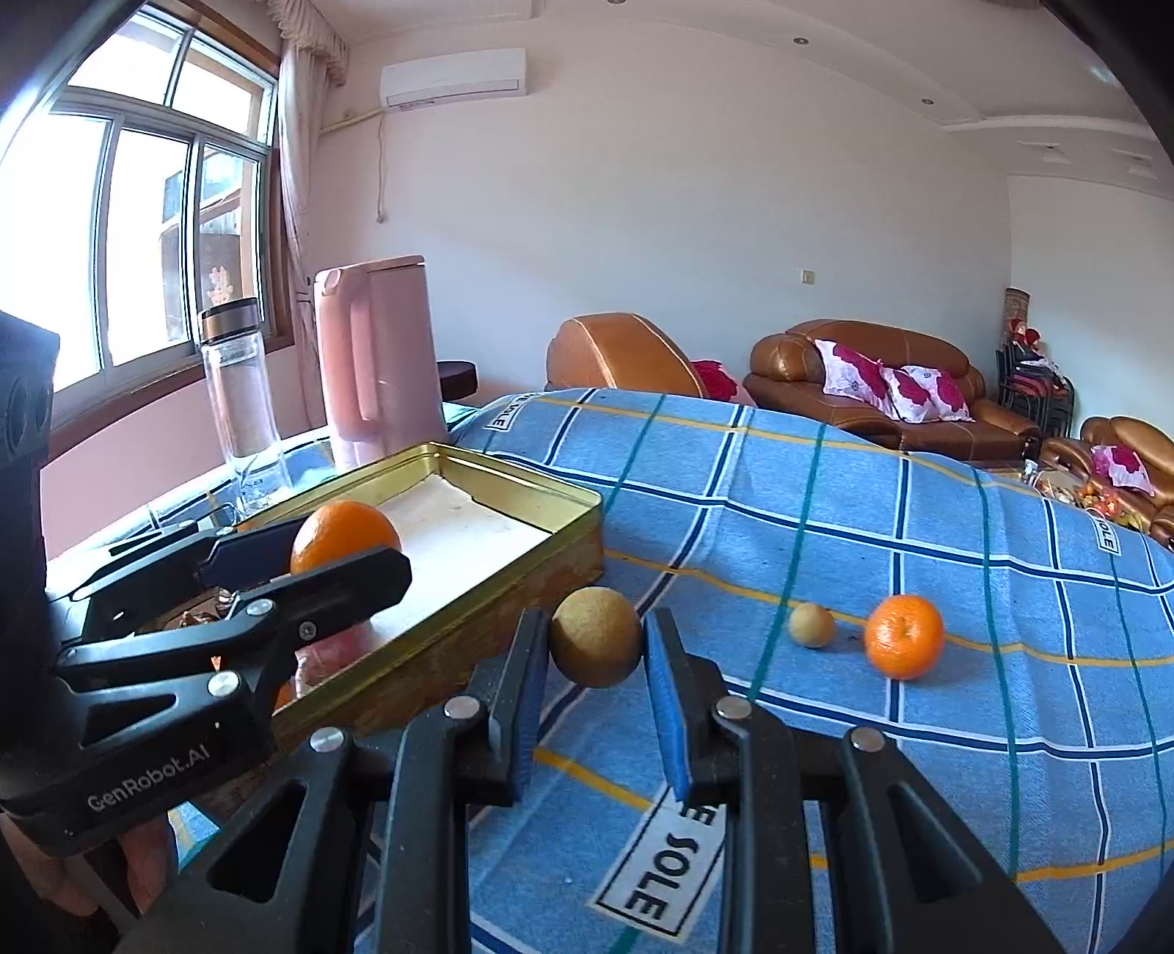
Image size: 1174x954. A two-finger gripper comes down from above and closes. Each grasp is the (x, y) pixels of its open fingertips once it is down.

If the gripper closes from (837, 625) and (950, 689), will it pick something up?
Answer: Yes

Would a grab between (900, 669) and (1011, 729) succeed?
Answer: No

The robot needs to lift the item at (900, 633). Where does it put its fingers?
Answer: [[857, 607], [944, 702]]

